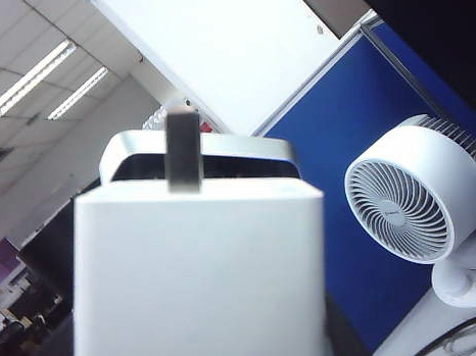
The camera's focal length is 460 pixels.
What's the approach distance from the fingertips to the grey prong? 1 cm
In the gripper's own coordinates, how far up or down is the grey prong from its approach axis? up 3 cm
